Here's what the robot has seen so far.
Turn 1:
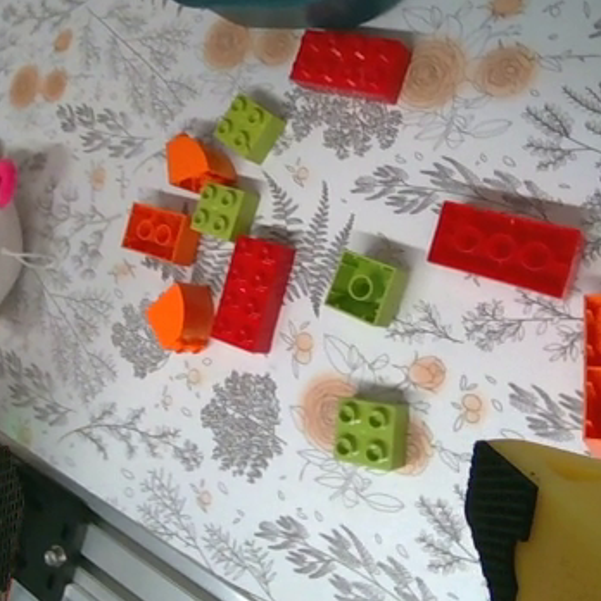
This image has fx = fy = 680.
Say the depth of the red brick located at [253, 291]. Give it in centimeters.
39.0
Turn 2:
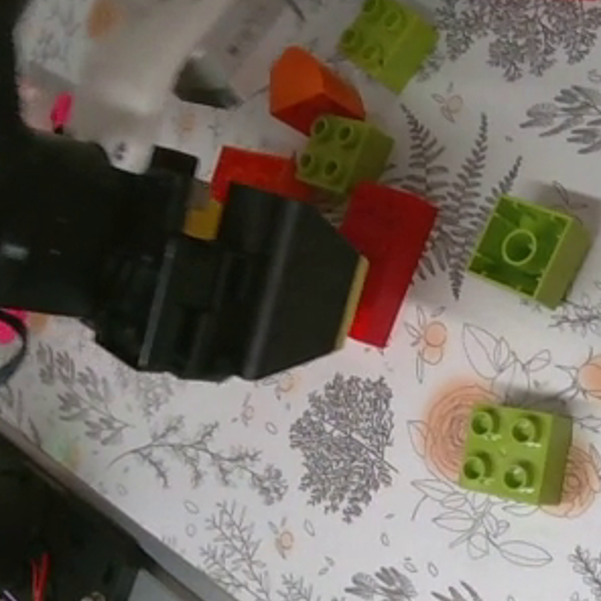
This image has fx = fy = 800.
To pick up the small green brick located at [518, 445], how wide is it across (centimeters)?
3.7
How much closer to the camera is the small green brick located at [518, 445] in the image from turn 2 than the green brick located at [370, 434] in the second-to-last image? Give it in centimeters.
6.3
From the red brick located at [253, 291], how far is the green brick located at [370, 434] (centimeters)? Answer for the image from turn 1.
10.3
